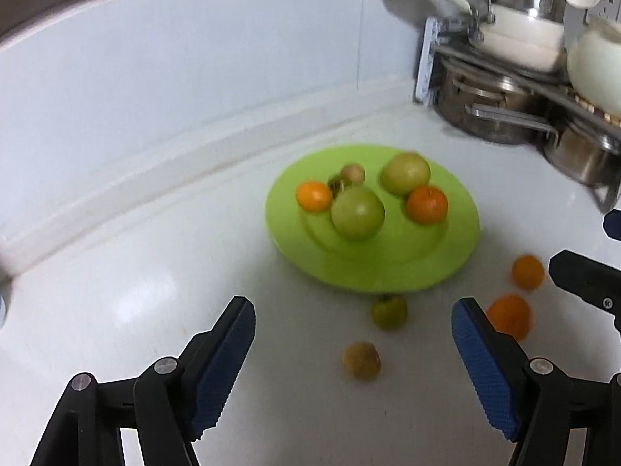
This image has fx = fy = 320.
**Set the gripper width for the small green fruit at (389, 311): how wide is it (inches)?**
Best guess: 1.2 in.

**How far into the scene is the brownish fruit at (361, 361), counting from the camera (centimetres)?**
Depth: 20.8 cm.

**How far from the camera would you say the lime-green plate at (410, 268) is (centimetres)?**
Maybe 28.3 cm.

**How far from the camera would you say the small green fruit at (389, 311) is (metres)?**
It's roughly 0.240 m from the lens.

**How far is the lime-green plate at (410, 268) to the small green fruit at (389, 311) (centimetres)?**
It comes to 5.6 cm.

